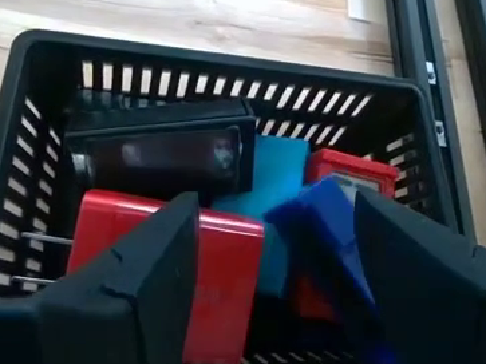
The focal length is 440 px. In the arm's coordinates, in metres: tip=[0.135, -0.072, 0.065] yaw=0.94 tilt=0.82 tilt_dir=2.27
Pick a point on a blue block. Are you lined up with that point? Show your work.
Blue block: pixel (281, 153)
Where the gripper would land if it went straight down: (256, 227)
Offset right in the picture ≈ 0.017 m
Offset up in the picture ≈ 0.035 m
Picture right, in the arm's axes = (cos(yaw), sin(yaw)) = (cos(0.94), sin(0.94)) = (0.590, 0.808)
Picture up, in the arm's axes = (-sin(yaw), cos(yaw)) = (-0.808, 0.590)
Move = offset right × picture right + offset up × picture up = 0.017 × (0.590, 0.808) + 0.035 × (-0.808, 0.590) = (-0.018, 0.034) m
Goal = tip + move = (0.135, -0.072) + (-0.018, 0.034) = (0.117, -0.038) m
Distance to move = √((-0.018)² + 0.034²) = 0.038 m
Lined up (within 0.02 m)? 0.038 ≥ 0.02, so no
